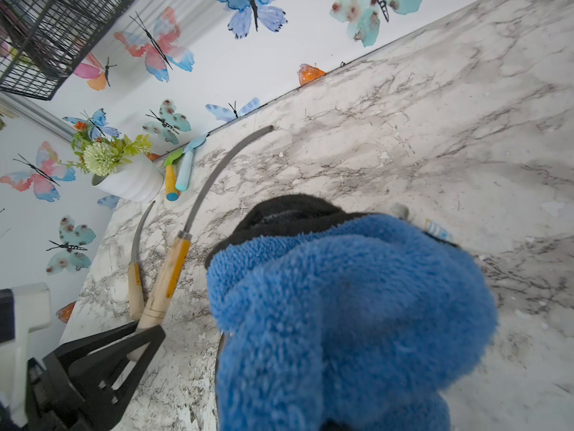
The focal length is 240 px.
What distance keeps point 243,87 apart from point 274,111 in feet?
0.334

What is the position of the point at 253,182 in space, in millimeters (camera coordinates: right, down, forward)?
(-62, -57, 441)

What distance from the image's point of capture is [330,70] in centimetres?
49.3

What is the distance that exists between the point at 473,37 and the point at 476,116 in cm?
13.6

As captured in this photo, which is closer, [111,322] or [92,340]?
[92,340]

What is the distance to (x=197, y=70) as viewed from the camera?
1.683 feet

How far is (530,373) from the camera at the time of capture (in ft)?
0.629

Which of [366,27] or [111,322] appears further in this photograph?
[111,322]

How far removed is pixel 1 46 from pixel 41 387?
0.667 meters

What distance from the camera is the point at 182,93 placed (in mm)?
561

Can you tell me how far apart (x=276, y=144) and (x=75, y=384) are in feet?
1.304

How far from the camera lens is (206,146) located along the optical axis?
0.586 metres

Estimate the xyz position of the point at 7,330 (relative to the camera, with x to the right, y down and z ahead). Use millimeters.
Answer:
(-185, 71, 151)

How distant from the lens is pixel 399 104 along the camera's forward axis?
356mm

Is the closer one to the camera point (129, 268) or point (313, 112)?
point (313, 112)

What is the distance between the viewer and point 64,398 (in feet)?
0.568

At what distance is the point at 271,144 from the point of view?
462 millimetres
